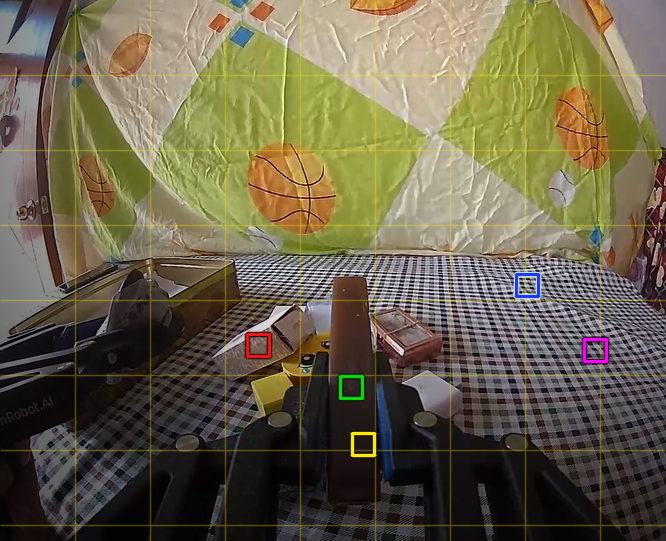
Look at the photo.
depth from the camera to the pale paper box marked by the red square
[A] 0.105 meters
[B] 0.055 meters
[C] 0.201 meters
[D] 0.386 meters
[C] 0.201 meters
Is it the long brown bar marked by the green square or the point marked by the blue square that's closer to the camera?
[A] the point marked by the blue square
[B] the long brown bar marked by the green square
[B] the long brown bar marked by the green square
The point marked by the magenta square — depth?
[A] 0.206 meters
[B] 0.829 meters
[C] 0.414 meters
[A] 0.206 meters
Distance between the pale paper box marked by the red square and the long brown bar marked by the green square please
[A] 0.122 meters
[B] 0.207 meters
[A] 0.122 meters
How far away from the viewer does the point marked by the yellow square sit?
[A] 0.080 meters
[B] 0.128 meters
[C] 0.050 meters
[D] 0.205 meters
[A] 0.080 meters
